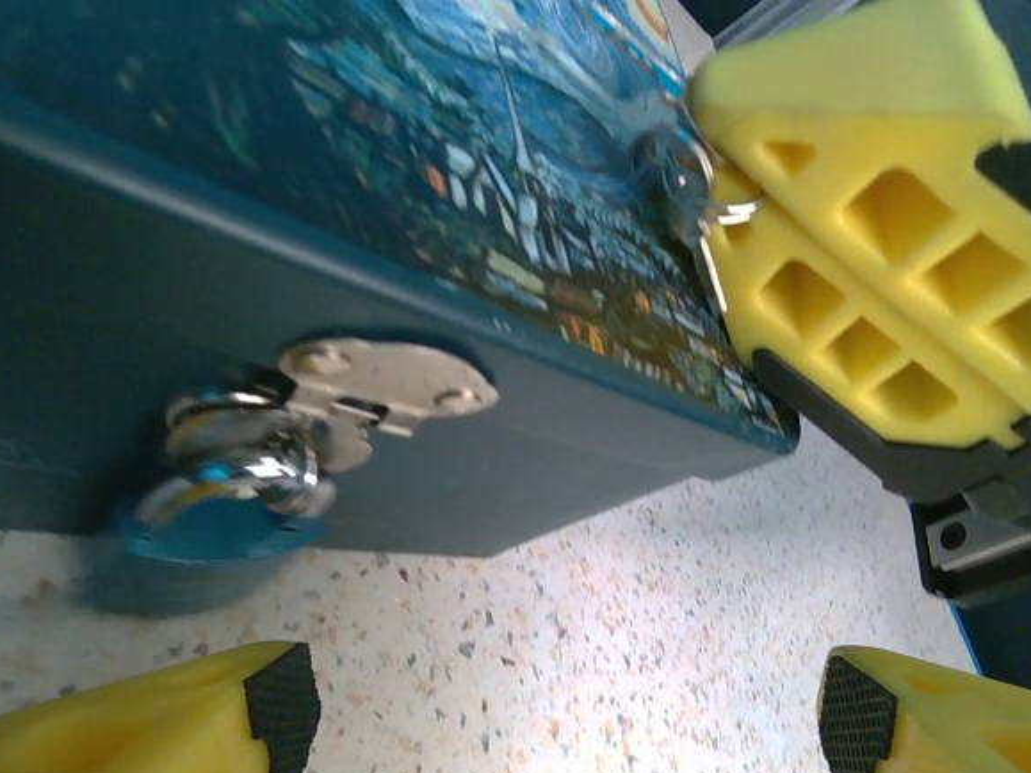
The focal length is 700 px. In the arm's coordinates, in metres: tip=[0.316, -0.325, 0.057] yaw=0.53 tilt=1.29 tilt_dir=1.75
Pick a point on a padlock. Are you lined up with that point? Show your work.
Padlock: at (212, 508)
Going straight down, the gripper lands at: (352, 733)
Offset right in the picture ≈ -0.044 m
Offset up in the picture ≈ 0.013 m
Picture right, in the arm's axes = (cos(yaw), sin(yaw)) = (cos(0.53), sin(0.53)) = (0.863, 0.506)
Picture up, in the arm's axes = (-sin(yaw), cos(yaw)) = (-0.506, 0.863)
Move = offset right × picture right + offset up × picture up = -0.044 × (0.863, 0.506) + 0.013 × (-0.506, 0.863) = (-0.045, -0.011) m
Target = tip + move = (0.316, -0.325) + (-0.045, -0.011) = (0.271, -0.336) m
Distance to move = √((-0.045)² + (-0.011)²) = 0.046 m
Lined up (within 0.02 m)? 0.046 ≥ 0.02, so no
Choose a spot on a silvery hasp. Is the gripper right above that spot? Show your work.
Silvery hasp: at (383, 376)
Going straight down, the gripper lands at: (352, 733)
Offset right in the picture ≈ -0.045 m (as if seen from straight overhead; perspective puts the point's pixel right of the landing spot)
Offset up in the picture ≈ 0.016 m
Picture right, in the arm's axes = (cos(yaw), sin(yaw)) = (cos(0.53), sin(0.53)) = (0.863, 0.506)
Picture up, in the arm's axes = (-sin(yaw), cos(yaw)) = (-0.506, 0.863)
Move = offset right × picture right + offset up × picture up = -0.045 × (0.863, 0.506) + 0.016 × (-0.506, 0.863) = (-0.047, -0.009) m
Target = tip + move = (0.316, -0.325) + (-0.047, -0.009) = (0.269, -0.334) m
Distance to move = √((-0.047)² + (-0.009)²) = 0.048 m
Lined up (within 0.02 m)? 0.048 ≥ 0.02, so no
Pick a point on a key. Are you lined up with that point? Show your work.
Key: at (681, 175)
Going straight down, the gripper lands at: (352, 733)
Offset right in the picture ≈ -0.020 m (as if seen from straight overhead; perspective puts the point's pixel right of the landing spot)
Offset up in the picture ≈ 0.057 m
Picture right, in the arm's axes = (cos(yaw), sin(yaw)) = (cos(0.53), sin(0.53)) = (0.863, 0.506)
Picture up, in the arm's axes = (-sin(yaw), cos(yaw)) = (-0.506, 0.863)
Move = offset right × picture right + offset up × picture up = -0.020 × (0.863, 0.506) + 0.057 × (-0.506, 0.863) = (-0.046, 0.039) m
Target = tip + move = (0.316, -0.325) + (-0.046, 0.039) = (0.270, -0.286) m
Distance to move = √((-0.046)² + 0.039²) = 0.060 m
Lined up (within 0.02 m)? 0.060 ≥ 0.02, so no
